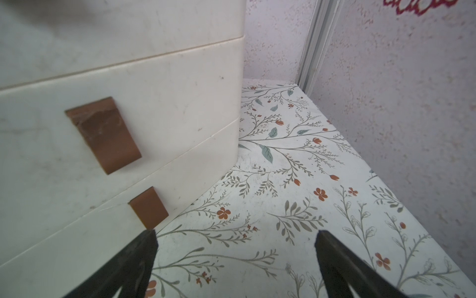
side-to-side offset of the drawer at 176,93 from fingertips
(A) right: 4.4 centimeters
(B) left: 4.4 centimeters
B
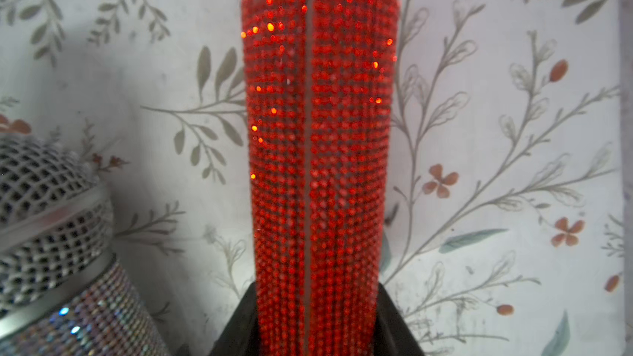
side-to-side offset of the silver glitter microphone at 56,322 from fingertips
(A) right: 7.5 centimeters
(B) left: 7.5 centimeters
B
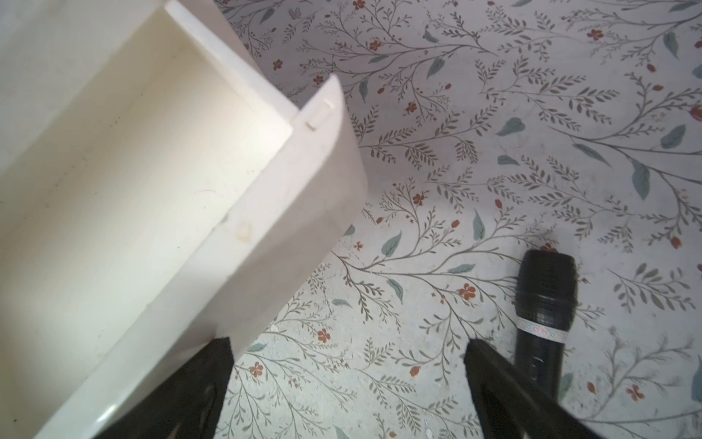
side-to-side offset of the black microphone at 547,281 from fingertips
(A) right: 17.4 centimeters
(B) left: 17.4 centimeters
A
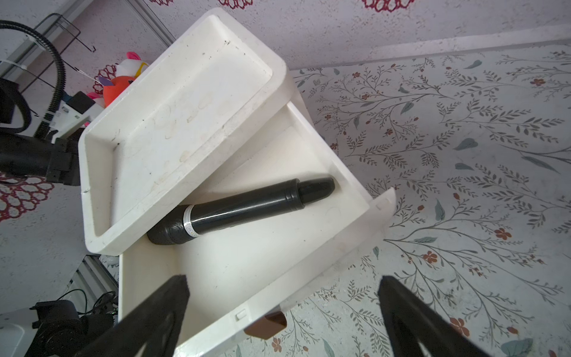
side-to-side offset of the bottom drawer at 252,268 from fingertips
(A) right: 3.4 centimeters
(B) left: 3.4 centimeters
B
